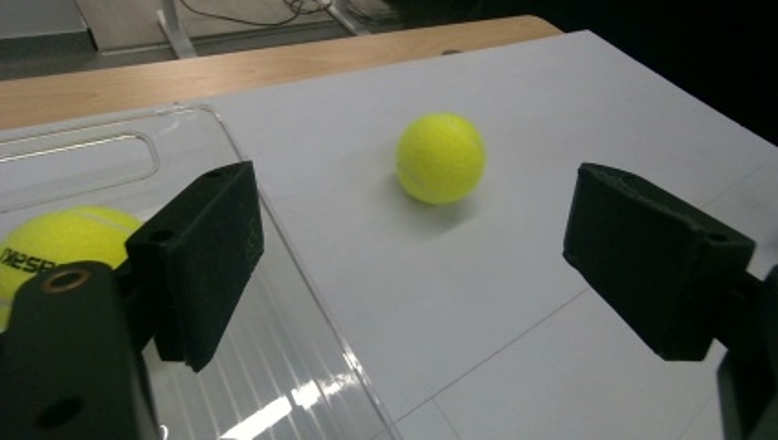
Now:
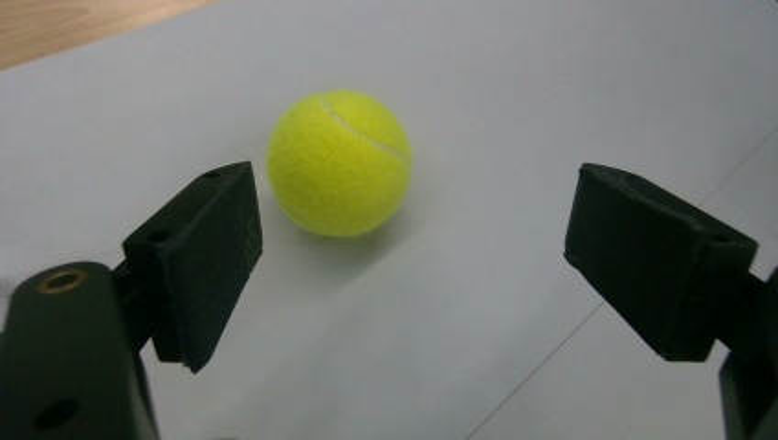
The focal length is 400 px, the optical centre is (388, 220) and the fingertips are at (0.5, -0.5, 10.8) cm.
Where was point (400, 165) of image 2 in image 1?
[480, 155]
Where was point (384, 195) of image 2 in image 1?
[467, 174]
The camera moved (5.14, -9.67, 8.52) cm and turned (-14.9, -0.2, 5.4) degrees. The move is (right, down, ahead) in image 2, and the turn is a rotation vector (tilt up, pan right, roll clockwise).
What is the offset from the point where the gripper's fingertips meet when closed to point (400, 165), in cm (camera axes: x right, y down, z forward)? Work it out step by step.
In image 1: (480, 155)
Lens distortion: small
Corrected for the turn = (480, 155) rotated by (14.9, 0.2, -5.4) degrees = (477, 31)
Parallax in y = 31 - 165 = -134 px
Pixels from centre = 31 - 220 = -189 px
Depth = (focal length * move down - pixels from centre * move ahead) / parallax = (400 * (-9.67) - (-189) * 8.52) / (-134) = (-3868 - (-1610.28)) / (-134) = -2257.72 / (-134) = 16.8 cm
Right of the camera = (x - centre x) * depth / focal length = (400 - 388) * 16.8 / 400 = 0.5 cm
Down from the camera = (y - centre y) * depth / focal length = (165 - 220) * 16.8 / 400 = -2.3 cm
Offset = (right, down, depth) - fingertips = (0.5, -2.3, 16.8) - (0.5, -0.5, 10.8) = (0.0, -1.8, 6.0) cm
Between the fingers? no
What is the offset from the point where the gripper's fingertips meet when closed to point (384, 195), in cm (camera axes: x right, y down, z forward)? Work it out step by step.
In image 1: (467, 174)
Lens distortion: small
Corrected for the turn = (467, 174) rotated by (14.9, 0.2, -5.4) degrees = (464, 55)
Parallax in y = 55 - 195 = -140 px
Pixels from centre = 55 - 220 = -165 px
Depth = (focal length * move down - pixels from centre * move ahead) / parallax = (400 * (-9.67) - (-165) * 8.52) / (-140) = (-3868 - (-1405.8)) / (-140) = -2462.2 / (-140) = 17.6 cm
Right of the camera = (x - centre x) * depth / focal length = (384 - 388) * 17.6 / 400 = -0.2 cm
Down from the camera = (y - centre y) * depth / focal length = (195 - 220) * 17.6 / 400 = -1.1 cm
Offset = (right, down, depth) - fingertips = (-0.2, -1.1, 17.6) - (0.5, -0.5, 10.8) = (-0.7, -0.6, 6.8) cm
Between the fingers? no
